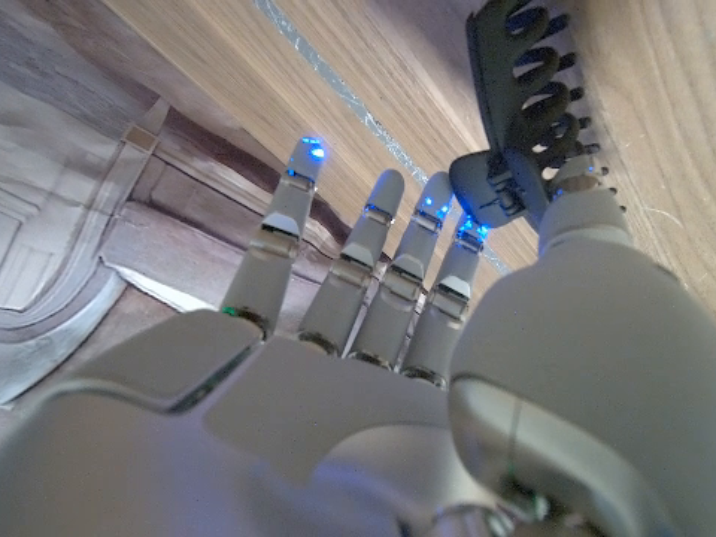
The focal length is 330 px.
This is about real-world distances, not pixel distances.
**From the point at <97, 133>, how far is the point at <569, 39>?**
approximately 431 mm

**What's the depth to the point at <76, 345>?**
approximately 420 mm

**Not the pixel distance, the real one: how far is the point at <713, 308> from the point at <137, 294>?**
approximately 554 mm

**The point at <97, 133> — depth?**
approximately 379 mm

